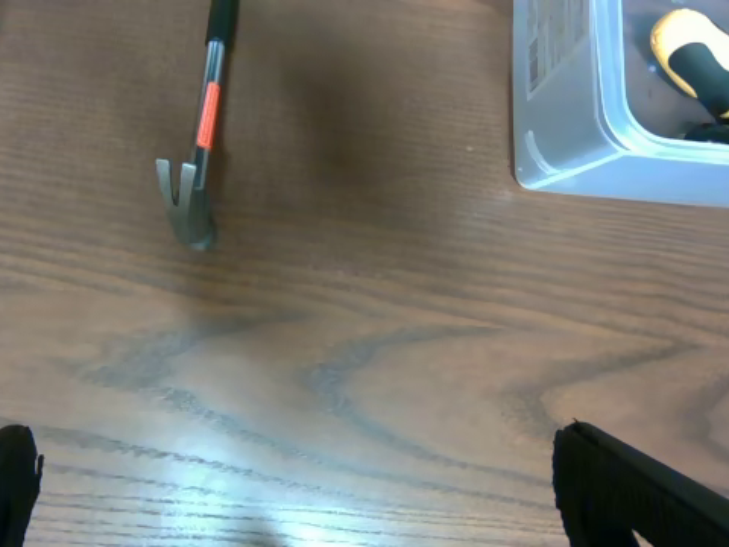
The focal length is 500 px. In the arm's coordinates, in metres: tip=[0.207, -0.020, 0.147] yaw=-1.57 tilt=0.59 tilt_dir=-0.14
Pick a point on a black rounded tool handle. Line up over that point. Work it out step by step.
Black rounded tool handle: at (703, 58)
Spot straight below the gripper: (278, 379)
Error right in the picture ≈ 0.222 m
Error up in the picture ≈ 0.170 m
Picture right, in the arm's axes = (cos(yaw), sin(yaw)) = (cos(-1.57), sin(-1.57)) = (0.001, -1.000)
Picture up, in the arm's axes = (-sin(yaw), cos(yaw)) = (1.000, 0.001)
Move = error right * picture right + error up * picture up = 0.222 * (0.001, -1.000) + 0.170 * (1.000, 0.001) = (0.170, -0.222) m
Goal = tip + move = (0.207, -0.020) + (0.170, -0.222) = (0.377, -0.242) m
Distance to move = sqrt(0.170^2 + (-0.222)^2) = 0.280 m
Lined up to begin with (within 0.02 m)? 0.280 >= 0.02, so no
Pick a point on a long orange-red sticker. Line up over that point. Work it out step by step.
Long orange-red sticker: at (210, 111)
Spot straight below the gripper: (278, 379)
Error right in the picture ≈ -0.036 m
Error up in the picture ≈ 0.129 m
Picture right, in the arm's axes = (cos(yaw), sin(yaw)) = (cos(-1.57), sin(-1.57)) = (0.001, -1.000)
Picture up, in the arm's axes = (-sin(yaw), cos(yaw)) = (1.000, 0.001)
Move = error right * picture right + error up * picture up = -0.036 * (0.001, -1.000) + 0.129 * (1.000, 0.001) = (0.129, 0.036) m
Goal = tip + move = (0.207, -0.020) + (0.129, 0.036) = (0.336, 0.016) m
Distance to move = sqrt(0.129^2 + 0.036^2) = 0.134 m
Lined up to begin with (within 0.02 m)? 0.134 >= 0.02, so no
